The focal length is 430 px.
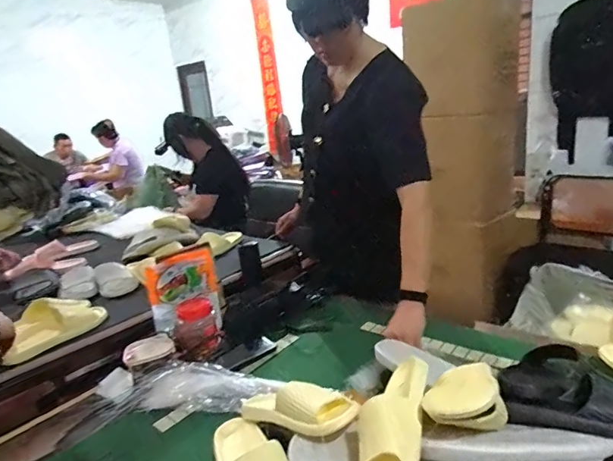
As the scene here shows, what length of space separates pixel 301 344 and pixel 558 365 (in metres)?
0.55

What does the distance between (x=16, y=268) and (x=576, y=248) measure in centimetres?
221.1

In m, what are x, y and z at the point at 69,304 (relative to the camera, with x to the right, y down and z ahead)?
(-0.562, 0.175, 1.034)

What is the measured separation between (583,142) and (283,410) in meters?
1.99

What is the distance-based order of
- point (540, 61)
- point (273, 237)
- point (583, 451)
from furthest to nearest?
point (540, 61) > point (273, 237) > point (583, 451)

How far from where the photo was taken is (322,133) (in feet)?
3.84

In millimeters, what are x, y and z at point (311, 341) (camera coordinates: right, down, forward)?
(11, 273, 1066)

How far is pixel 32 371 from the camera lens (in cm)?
92.9

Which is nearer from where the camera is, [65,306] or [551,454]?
[551,454]

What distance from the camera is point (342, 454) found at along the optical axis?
652 millimetres

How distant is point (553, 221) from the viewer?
198.6cm

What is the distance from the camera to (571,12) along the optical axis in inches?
76.44

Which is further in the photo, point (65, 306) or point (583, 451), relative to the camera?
point (65, 306)

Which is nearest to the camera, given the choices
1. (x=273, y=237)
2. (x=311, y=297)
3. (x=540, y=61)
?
(x=311, y=297)

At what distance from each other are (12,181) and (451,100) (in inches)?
80.39

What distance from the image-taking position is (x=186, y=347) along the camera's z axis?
1.03 m

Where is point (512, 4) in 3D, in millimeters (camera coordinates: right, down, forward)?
(827, -905, 1728)

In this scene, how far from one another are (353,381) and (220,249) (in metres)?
0.70

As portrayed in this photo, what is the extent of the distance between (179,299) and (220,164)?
107.4 cm

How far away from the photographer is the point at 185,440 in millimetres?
807

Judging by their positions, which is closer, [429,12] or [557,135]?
[429,12]

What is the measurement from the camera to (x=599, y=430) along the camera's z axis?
58.9 centimetres

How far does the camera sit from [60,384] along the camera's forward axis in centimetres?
95.8
